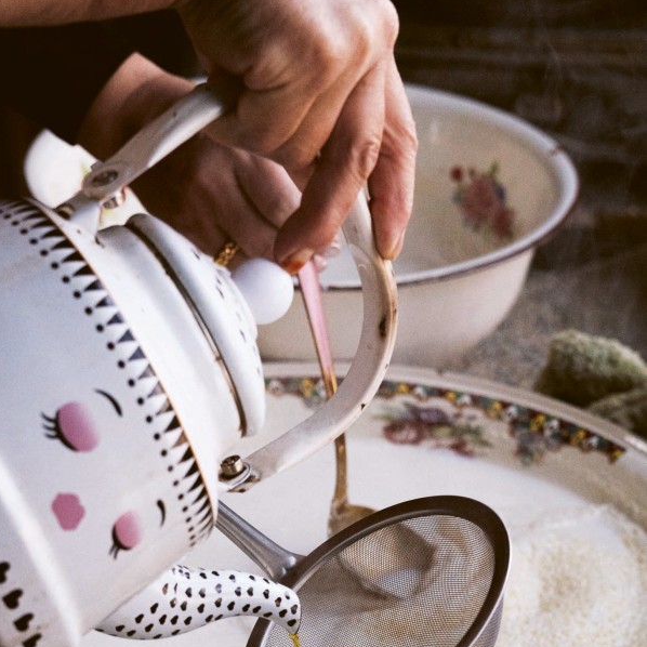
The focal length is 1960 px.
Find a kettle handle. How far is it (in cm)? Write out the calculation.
Location: (358, 245)
Edges: (158, 119), (355, 419)
Size in the image = √((355 - 158)² + (419 - 119)²) = 359 px
Actual size ≈ 12.4 cm
Depth = focal length · actual size / size in the image = 1960 · 12.4 / 359 = 67.7 cm
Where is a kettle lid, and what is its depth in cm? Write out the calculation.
Location: (212, 312)
Edges: (144, 212), (262, 423)
Size in the image = √((262 - 144)² + (423 - 212)²) = 242 px
Actual size ≈ 7.7 cm
Depth = focal length · actual size / size in the image = 1960 · 7.7 / 242 = 62.4 cm
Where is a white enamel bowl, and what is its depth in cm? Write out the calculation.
Location: (452, 236)
Edges: (347, 358), (540, 131)
Size in the image = √((540 - 347)² + (358 - 131)²) = 298 px
Actual size ≈ 18.5 cm
Depth = focal length · actual size / size in the image = 1960 · 18.5 / 298 = 121.7 cm
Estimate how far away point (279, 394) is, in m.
1.074
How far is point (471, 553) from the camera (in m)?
0.818
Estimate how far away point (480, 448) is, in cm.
105.5
